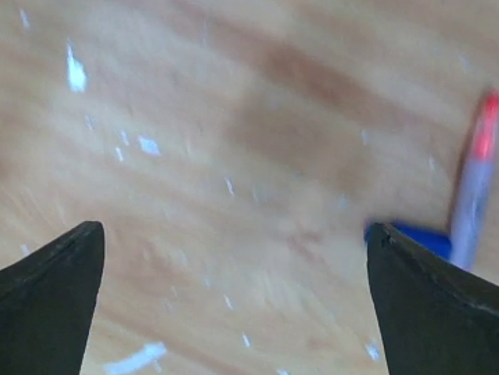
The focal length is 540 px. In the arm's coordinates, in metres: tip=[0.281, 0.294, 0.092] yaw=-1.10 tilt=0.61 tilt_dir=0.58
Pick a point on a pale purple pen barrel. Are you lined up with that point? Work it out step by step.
Pale purple pen barrel: at (472, 195)
Where the gripper would land if it went straight down: (237, 163)
Offset right in the picture ≈ 0.093 m
Offset up in the picture ≈ -0.009 m
Picture right, in the arm's axes = (cos(yaw), sin(yaw)) = (cos(-1.10), sin(-1.10)) = (0.454, -0.891)
Picture up, in the arm's axes = (-sin(yaw), cos(yaw)) = (0.891, 0.454)
Move = offset right · picture right + offset up · picture up = 0.093 · (0.454, -0.891) + (-0.009) · (0.891, 0.454) = (0.034, -0.087) m
New position = tip + move = (0.281, 0.294) + (0.034, -0.087) = (0.315, 0.207) m
Length of the move = √(0.034² + (-0.087)²) = 0.093 m
Lined up (within 0.02 m)? 0.093 ≥ 0.02, so no
